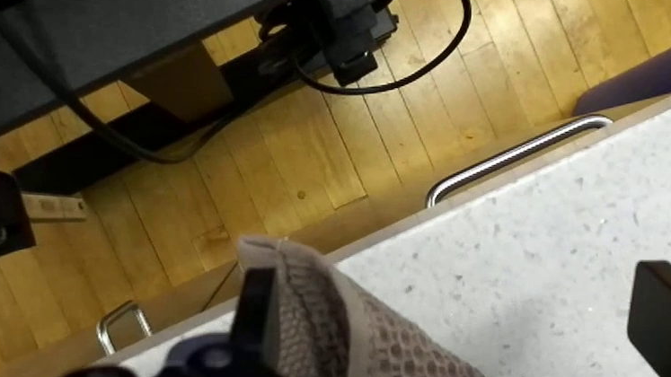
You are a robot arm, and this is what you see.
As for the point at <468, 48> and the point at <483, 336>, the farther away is the point at <468, 48>.
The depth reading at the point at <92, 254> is 1.046 m.
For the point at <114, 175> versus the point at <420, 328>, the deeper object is the point at <114, 175>.
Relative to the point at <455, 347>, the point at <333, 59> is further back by 0.107 m.
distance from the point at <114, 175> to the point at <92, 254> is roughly 0.131 m
